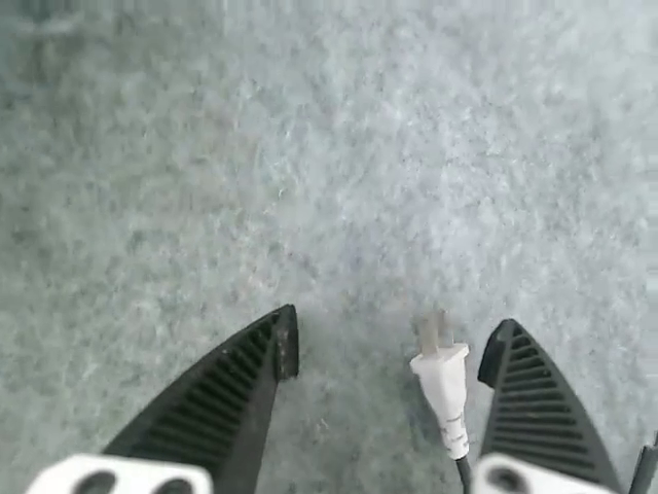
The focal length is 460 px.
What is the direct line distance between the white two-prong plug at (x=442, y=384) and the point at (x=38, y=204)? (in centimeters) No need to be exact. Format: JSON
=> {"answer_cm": 14}
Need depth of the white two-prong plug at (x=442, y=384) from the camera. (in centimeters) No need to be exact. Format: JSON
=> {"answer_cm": 17}
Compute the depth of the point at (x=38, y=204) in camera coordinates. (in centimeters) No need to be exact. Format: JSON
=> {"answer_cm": 13}
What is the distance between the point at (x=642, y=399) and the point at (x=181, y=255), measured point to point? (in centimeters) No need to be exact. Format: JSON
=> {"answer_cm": 24}
